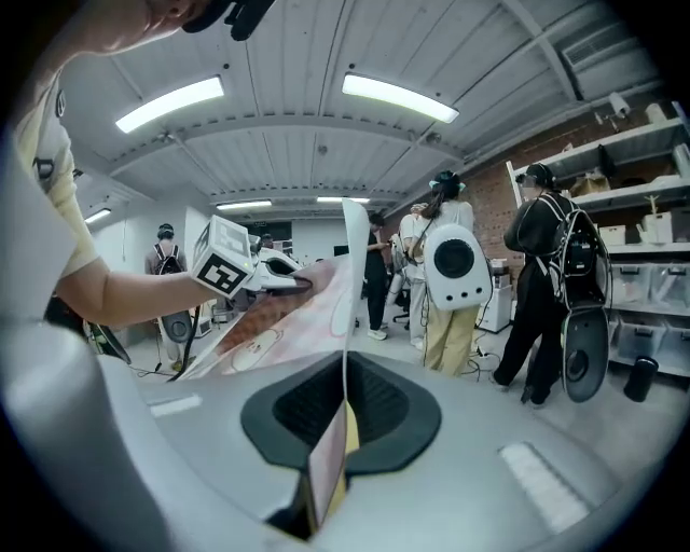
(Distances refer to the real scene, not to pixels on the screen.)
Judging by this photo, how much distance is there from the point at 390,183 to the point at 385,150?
123.6 centimetres

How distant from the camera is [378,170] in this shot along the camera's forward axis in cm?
287.5

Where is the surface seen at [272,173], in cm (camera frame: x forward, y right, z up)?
(258.4, -146.1, 184.9)

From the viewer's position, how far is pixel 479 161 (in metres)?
1.829

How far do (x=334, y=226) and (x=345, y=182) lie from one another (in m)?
1.739

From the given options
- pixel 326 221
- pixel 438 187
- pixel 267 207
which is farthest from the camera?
pixel 326 221

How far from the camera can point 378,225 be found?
7.353ft

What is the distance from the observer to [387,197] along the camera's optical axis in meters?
3.859

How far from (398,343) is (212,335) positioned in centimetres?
292.3

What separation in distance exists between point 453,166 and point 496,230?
4.543 feet

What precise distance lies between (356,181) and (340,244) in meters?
2.075

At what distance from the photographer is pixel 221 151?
1710 millimetres

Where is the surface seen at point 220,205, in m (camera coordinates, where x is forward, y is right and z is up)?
(2.612, -2.616, 1.337)

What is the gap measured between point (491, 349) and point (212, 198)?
5.418m

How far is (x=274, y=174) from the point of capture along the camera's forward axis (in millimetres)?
2633

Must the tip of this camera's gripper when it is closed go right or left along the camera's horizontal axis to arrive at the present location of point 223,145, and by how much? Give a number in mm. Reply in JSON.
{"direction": "left", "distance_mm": 1807}

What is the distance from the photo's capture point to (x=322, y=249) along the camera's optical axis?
484.8 cm

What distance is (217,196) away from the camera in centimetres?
282.6

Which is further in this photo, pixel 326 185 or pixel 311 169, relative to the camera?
pixel 326 185

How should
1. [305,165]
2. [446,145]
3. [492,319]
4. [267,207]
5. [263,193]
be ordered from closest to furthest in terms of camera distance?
[492,319]
[446,145]
[305,165]
[263,193]
[267,207]

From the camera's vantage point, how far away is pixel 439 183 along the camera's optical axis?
2.981 ft

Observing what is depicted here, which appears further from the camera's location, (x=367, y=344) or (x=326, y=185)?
(x=326, y=185)

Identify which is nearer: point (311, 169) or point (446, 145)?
point (446, 145)

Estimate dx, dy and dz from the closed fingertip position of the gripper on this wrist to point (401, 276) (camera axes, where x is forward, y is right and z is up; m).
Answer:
(1.625, 0.573, -0.002)

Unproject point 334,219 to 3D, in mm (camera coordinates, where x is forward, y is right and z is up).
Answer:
(4899, -483, 1634)

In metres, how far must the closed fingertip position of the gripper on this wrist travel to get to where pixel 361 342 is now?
2.077

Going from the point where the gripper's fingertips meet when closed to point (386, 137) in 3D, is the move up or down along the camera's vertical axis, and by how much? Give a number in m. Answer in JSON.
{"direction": "up", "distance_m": 1.832}
